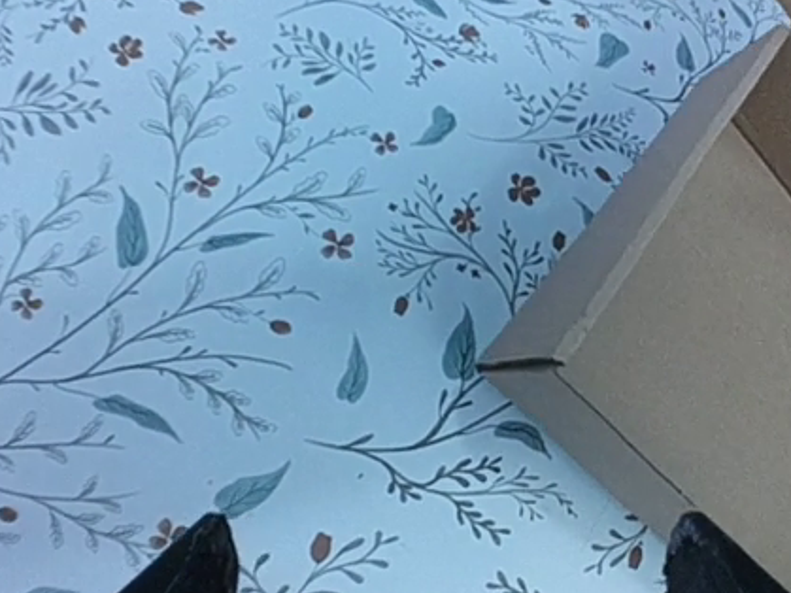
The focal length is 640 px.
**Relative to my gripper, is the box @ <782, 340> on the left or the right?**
Right, that's it.

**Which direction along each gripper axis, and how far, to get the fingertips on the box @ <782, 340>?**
It's 159 millimetres to the right, 82 millimetres down and 169 millimetres forward in the gripper's frame.

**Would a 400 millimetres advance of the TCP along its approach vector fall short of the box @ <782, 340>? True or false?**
False.

